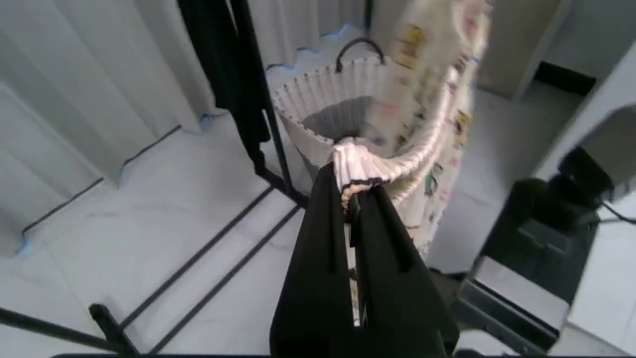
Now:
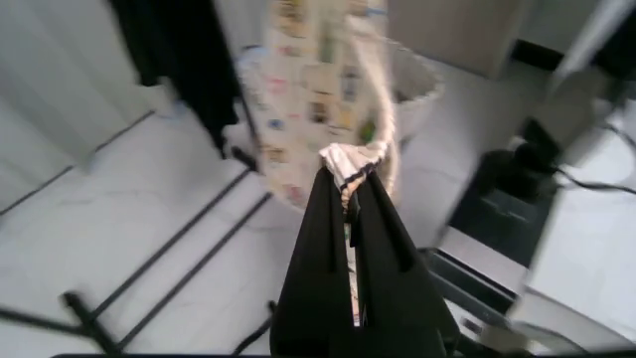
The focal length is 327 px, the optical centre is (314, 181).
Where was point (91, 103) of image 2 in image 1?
[124, 119]
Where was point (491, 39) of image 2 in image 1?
[515, 62]
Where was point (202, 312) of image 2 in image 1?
[225, 329]
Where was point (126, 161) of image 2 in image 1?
[154, 175]
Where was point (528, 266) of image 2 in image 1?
[570, 301]
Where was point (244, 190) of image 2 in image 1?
[268, 207]
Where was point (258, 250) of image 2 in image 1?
[282, 268]
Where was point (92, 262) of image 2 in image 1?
[120, 274]
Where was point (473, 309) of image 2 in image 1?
[512, 343]
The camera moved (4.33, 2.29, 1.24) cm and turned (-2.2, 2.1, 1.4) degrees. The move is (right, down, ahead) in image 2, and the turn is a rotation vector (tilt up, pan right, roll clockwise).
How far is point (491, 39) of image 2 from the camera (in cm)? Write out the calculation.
Same point in image 1: (515, 62)
Lens distortion: small
Without the rotation = (515, 62) rotated by (2.2, -2.1, -1.4) degrees = (499, 46)
Disparity in x = 499 - 491 = 8 px, too small to triangulate
Depth by eye ≈ 136.5 cm
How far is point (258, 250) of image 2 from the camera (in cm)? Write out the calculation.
Same point in image 1: (282, 268)
Lens distortion: small
Without the rotation = (282, 268) rotated by (2.2, -2.1, -1.4) degrees = (272, 256)
Disparity in x = 272 - 258 = 14 px
Pixels from centre = 272 - 314 = -42 px
Depth = (focal length · move right - pixels from centre · move ahead) / disparity = (327 · 4.33 - (-42) · 1.24) / 14 = (1415.91 - (-52.08)) / 14 = 1467.99 / 14 = 104.9 cm
